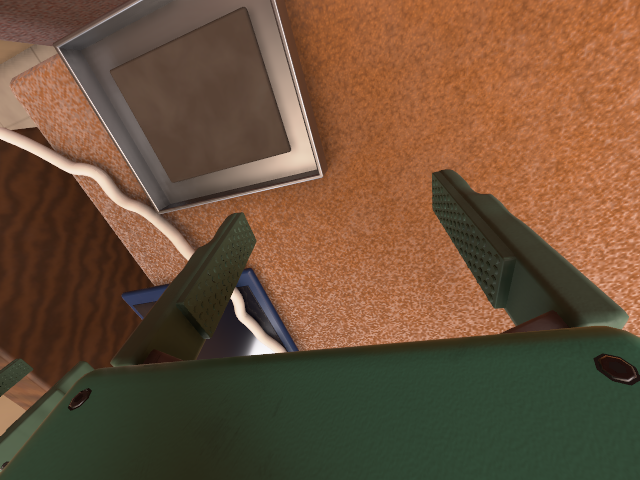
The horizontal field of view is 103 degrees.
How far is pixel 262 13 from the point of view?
8.48 inches

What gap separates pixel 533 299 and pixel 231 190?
11.61 inches

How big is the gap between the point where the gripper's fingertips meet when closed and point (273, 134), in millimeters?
154

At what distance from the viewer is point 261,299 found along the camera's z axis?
0.391 metres

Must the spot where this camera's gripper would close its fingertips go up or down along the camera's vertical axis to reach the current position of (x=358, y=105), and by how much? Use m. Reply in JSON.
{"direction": "up", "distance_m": 0.112}

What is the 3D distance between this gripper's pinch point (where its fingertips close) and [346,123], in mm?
149

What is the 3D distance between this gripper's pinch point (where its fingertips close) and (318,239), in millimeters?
186

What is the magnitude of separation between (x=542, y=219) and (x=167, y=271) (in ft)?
1.672

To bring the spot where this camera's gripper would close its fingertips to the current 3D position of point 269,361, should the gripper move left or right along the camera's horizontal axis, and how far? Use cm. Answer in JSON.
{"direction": "left", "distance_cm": 1.8}

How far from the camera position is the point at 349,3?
8.19 inches

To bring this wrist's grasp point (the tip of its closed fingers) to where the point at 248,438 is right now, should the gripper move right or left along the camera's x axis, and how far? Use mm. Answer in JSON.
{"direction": "left", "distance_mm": 19}

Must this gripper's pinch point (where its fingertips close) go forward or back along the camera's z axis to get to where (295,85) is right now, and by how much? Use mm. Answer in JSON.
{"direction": "forward", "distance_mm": 74}

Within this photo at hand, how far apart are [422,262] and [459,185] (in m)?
0.226

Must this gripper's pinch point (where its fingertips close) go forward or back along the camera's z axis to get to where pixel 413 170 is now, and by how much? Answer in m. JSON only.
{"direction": "forward", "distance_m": 0.120}

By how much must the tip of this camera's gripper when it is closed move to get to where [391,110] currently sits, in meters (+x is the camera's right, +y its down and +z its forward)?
(0.059, -0.106, 0.096)

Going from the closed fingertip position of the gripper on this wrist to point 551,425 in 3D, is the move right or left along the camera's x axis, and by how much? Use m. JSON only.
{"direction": "right", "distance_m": 0.021}

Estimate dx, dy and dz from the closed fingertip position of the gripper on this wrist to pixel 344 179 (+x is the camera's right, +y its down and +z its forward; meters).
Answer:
(0.019, -0.051, 0.139)

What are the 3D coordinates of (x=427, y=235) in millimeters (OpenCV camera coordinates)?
(126, -5, 300)

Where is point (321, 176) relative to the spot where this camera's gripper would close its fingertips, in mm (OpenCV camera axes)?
(-7, -47, 111)

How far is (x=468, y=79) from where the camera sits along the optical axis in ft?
0.719
